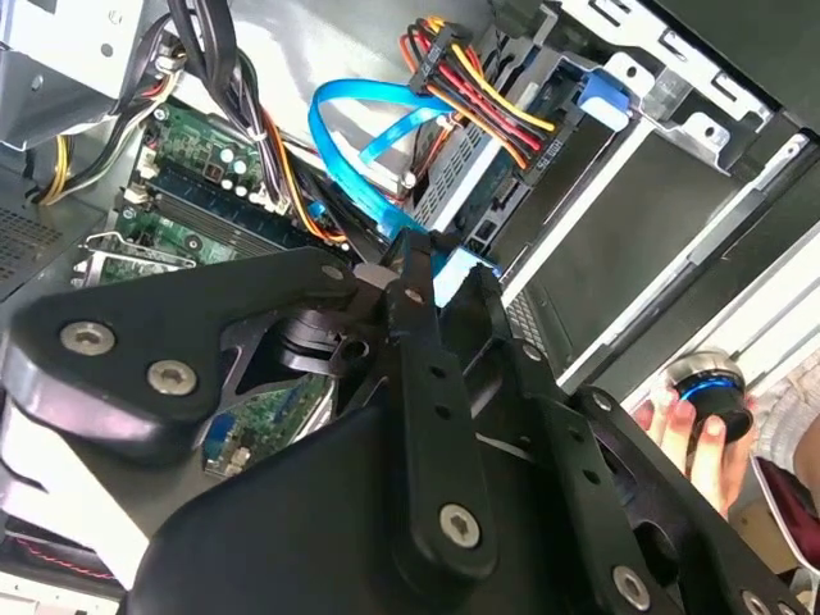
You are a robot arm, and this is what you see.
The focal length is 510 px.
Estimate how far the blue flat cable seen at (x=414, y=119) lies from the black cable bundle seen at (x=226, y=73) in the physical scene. 90 millimetres
